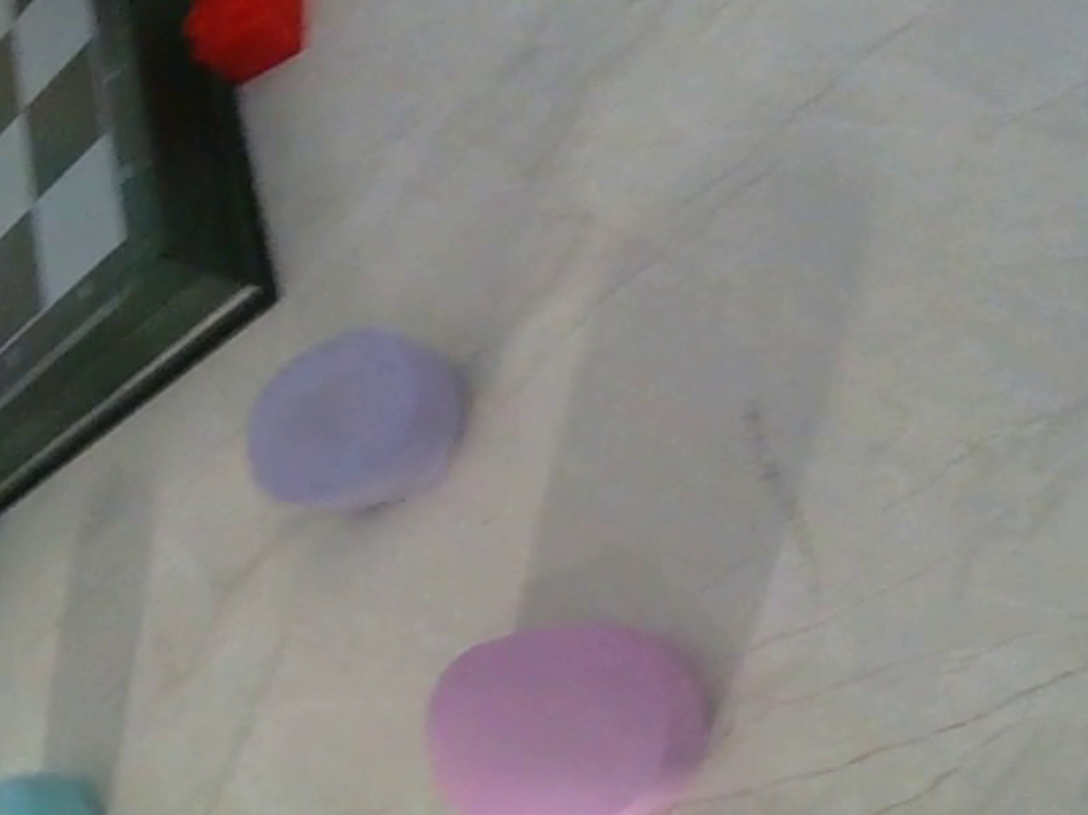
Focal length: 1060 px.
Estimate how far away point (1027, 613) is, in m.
0.186
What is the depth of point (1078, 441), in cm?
18.5
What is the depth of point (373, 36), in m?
0.314
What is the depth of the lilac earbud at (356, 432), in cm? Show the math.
Real span ≈ 4.4 cm
Endpoints: (356, 330), (356, 508)
Span in pixels = 508 - 330 = 178 px
Depth = focal length · real span / span in pixels = 1060 · 4.4 / 178 = 26.2 cm
